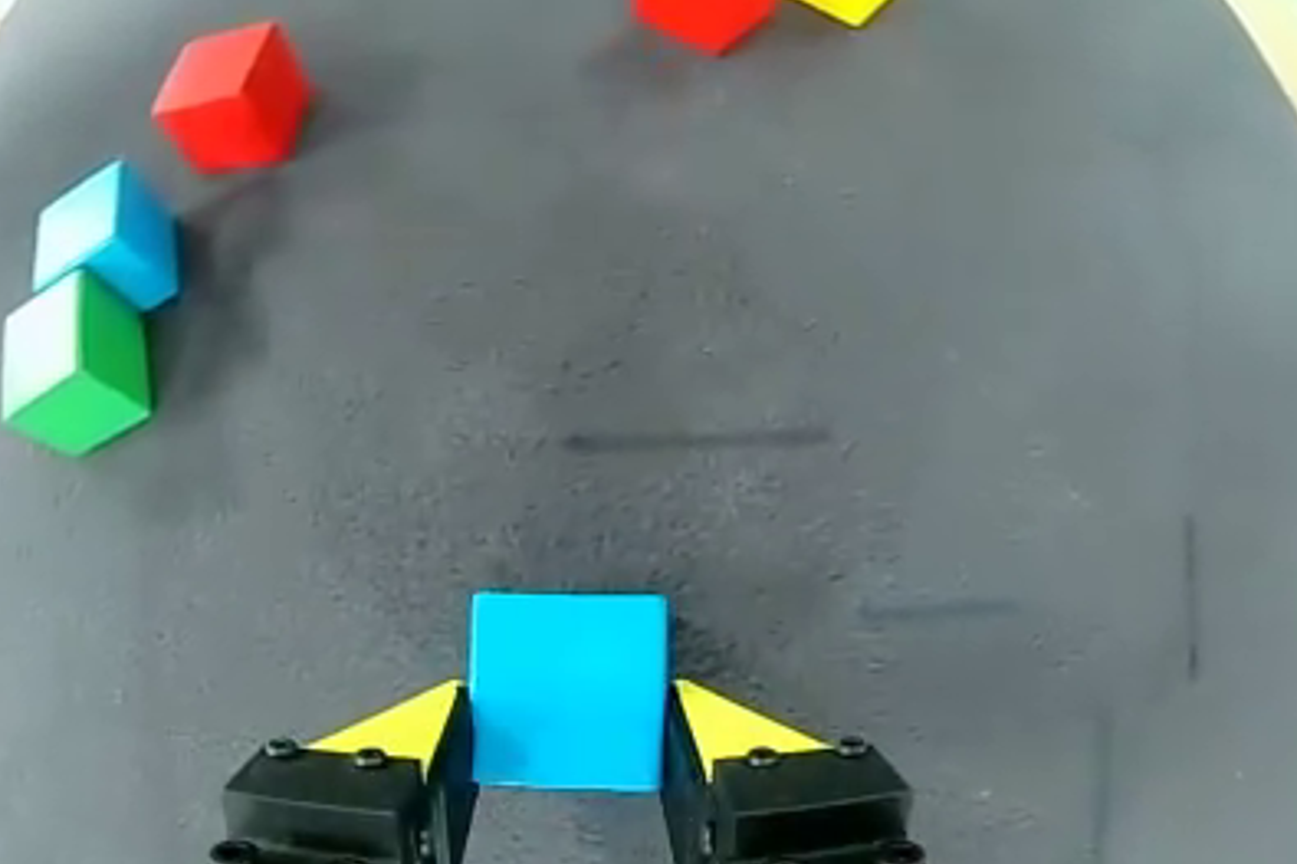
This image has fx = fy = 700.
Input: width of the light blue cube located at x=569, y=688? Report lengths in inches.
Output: 1.1 in
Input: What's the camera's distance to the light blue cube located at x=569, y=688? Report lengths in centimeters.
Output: 9.4 cm
